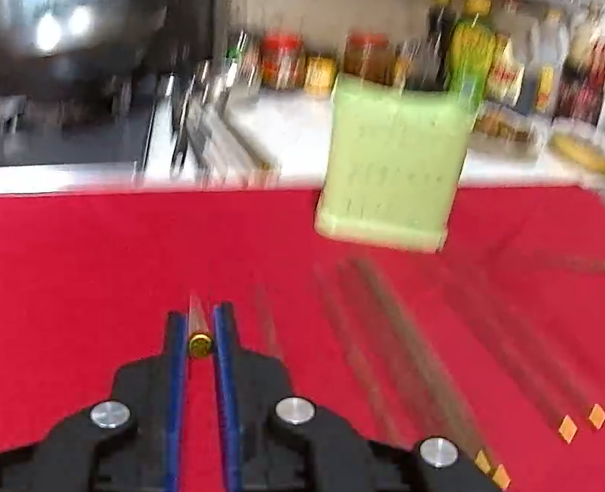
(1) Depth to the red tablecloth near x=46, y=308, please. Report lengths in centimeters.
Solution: 32.7 cm.
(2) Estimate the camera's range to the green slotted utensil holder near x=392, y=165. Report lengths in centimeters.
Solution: 43.2 cm.
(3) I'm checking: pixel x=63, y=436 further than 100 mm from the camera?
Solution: No.
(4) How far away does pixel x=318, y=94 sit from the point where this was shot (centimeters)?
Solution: 88.3 cm.
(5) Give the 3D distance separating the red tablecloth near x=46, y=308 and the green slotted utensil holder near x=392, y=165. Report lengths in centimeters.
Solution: 33.2 cm.
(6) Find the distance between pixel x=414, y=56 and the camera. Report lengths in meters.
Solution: 0.878 m.
